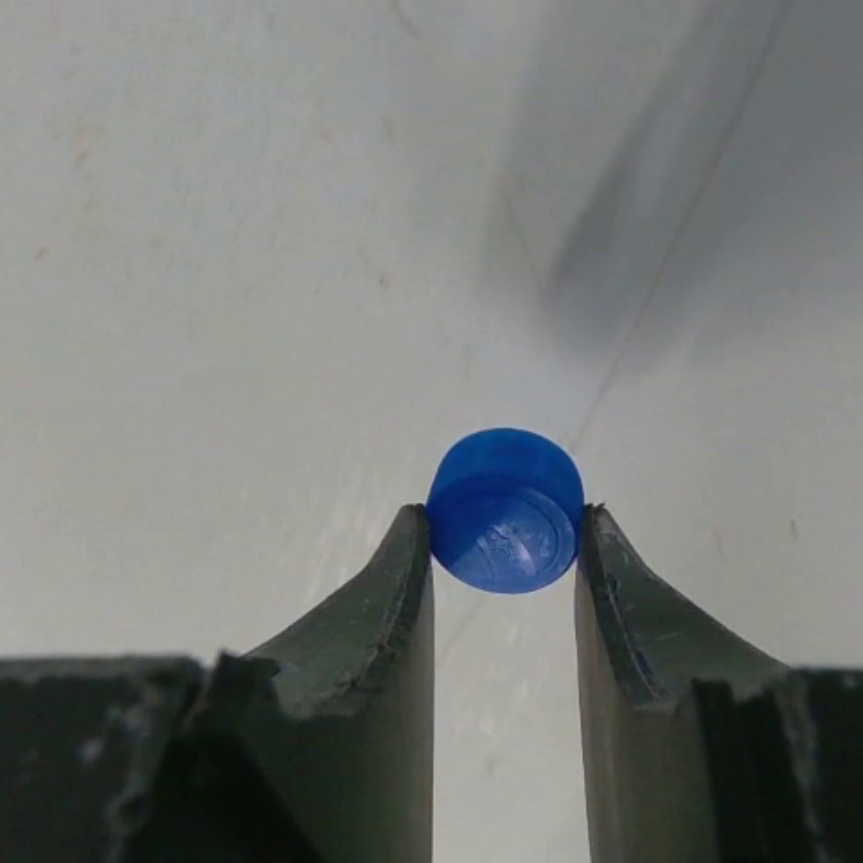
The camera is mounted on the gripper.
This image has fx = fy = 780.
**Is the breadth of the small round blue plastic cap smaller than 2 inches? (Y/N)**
Y

